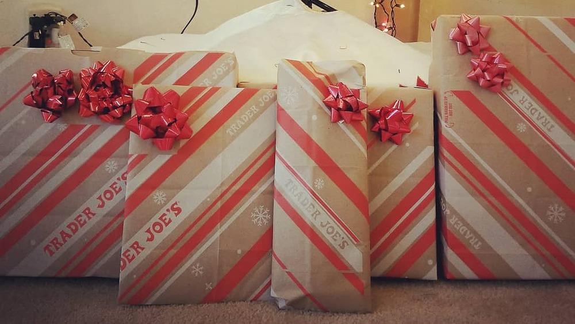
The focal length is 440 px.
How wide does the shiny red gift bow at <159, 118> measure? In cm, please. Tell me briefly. Around 7.7 cm, I'd say.
